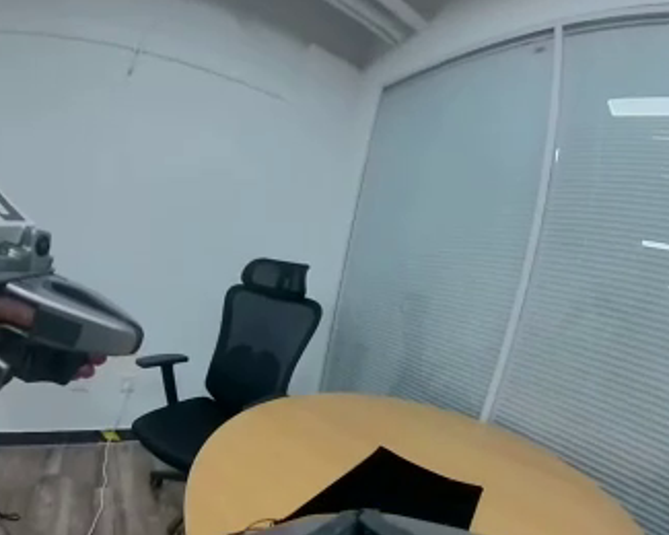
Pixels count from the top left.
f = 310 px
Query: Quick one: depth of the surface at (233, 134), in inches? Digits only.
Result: 66.7
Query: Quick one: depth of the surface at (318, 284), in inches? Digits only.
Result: 73.6
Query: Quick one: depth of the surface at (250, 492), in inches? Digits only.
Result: 15.5
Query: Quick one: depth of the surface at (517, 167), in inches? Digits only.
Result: 42.6
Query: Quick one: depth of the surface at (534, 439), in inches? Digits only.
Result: 30.4
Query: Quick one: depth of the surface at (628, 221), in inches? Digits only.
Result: 28.4
